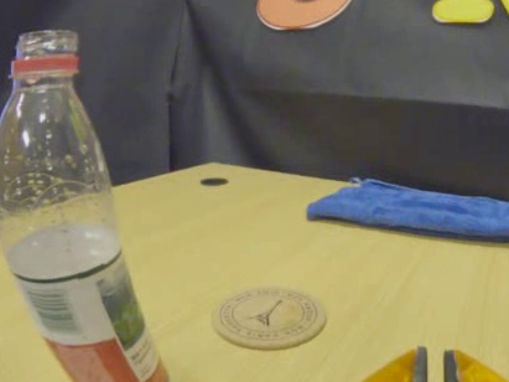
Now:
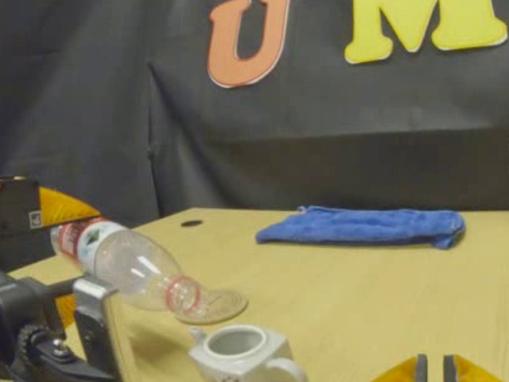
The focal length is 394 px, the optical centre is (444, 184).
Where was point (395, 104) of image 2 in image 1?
[487, 76]
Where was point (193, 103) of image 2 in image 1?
[232, 43]
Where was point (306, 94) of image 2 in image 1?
[376, 49]
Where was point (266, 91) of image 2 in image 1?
[326, 38]
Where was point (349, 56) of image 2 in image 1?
[438, 13]
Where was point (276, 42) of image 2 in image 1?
out of view
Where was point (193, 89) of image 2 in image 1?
[235, 28]
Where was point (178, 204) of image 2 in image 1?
[194, 155]
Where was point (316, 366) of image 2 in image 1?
out of view
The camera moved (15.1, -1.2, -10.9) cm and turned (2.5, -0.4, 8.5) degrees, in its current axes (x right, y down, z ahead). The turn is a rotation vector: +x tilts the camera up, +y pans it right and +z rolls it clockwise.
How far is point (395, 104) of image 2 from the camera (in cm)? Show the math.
Match in image 1: (487, 76)
Lens distortion: too large to triangulate
Depth by eye ≈ 77.9 cm
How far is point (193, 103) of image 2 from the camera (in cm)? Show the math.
Match in image 1: (232, 43)
Lens distortion: too large to triangulate
Depth by eye ≈ 94.1 cm
